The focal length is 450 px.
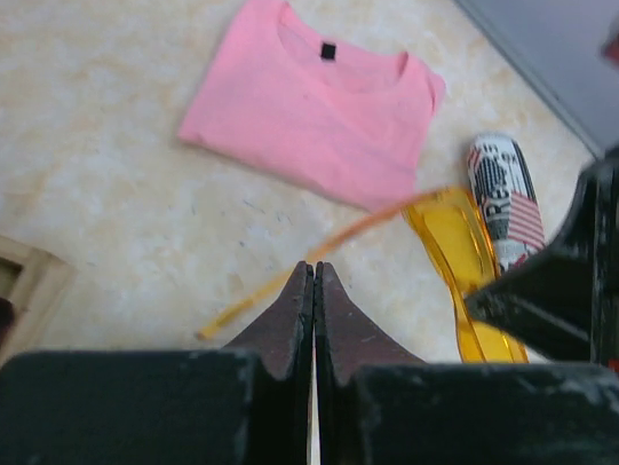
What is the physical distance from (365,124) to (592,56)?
310mm

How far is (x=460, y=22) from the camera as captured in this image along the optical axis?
1.817 ft

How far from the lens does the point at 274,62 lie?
0.457m

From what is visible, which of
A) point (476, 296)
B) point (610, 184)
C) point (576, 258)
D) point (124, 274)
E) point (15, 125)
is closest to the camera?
point (610, 184)

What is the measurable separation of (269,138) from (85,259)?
0.198m

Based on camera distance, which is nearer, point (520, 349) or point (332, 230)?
point (520, 349)

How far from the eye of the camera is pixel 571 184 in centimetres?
50.2

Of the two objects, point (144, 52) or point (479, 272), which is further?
point (144, 52)

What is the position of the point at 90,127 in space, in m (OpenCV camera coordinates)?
(-0.214, -0.103, 0.433)

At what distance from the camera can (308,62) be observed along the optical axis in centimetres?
46.8

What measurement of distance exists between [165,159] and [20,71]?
0.174 metres

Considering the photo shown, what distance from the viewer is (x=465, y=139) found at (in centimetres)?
49.8

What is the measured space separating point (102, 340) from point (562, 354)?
0.339m

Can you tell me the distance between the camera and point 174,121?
0.449 m

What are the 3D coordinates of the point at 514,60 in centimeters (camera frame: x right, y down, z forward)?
(25.7, -21.6, 54.7)

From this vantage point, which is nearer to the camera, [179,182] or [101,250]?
[101,250]

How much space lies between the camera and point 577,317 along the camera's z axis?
204 mm

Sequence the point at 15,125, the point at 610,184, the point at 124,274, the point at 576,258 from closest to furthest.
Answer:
the point at 610,184 → the point at 576,258 → the point at 124,274 → the point at 15,125

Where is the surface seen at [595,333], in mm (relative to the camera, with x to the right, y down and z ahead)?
(119, 42, 184)

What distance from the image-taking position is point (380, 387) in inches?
1.29

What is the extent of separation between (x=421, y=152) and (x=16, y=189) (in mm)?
399

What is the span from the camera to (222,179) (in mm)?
438

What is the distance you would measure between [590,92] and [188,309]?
0.545 m
